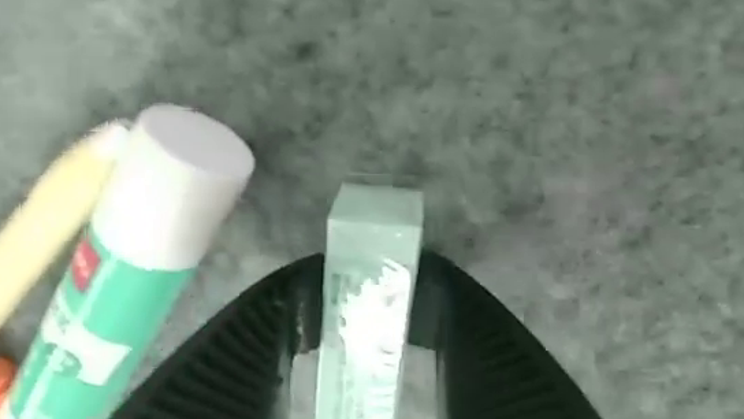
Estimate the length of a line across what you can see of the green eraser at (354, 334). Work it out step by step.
True size ≈ 1.6 cm
Edges: (322, 332), (407, 339)
Size in the image = √((407 − 322)² + (339 − 332)²) = 85 px
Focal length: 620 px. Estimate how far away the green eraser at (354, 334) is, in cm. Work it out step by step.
Distance = focal length × true size ÷ size in the image = 620 × 1.6 ÷ 85 = 11.7 cm
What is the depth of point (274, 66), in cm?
11.3
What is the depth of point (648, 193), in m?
0.12
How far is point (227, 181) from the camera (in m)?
0.11
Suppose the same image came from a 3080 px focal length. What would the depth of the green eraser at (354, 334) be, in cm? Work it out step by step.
Distance = focal length × true size ÷ size in the image = 3080 × 1.6 ÷ 85 = 58.0 cm
